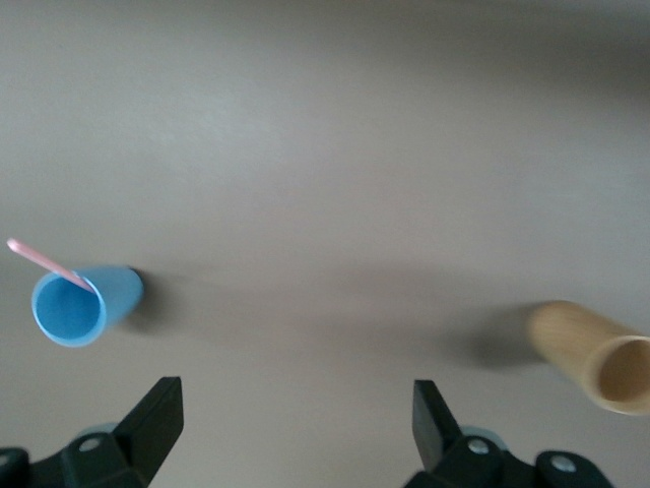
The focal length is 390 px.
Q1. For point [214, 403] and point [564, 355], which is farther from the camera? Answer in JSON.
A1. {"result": "point [214, 403]"}

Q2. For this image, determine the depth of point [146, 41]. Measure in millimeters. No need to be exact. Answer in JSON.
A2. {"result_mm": 468}

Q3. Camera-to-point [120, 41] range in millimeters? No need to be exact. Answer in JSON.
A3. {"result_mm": 469}

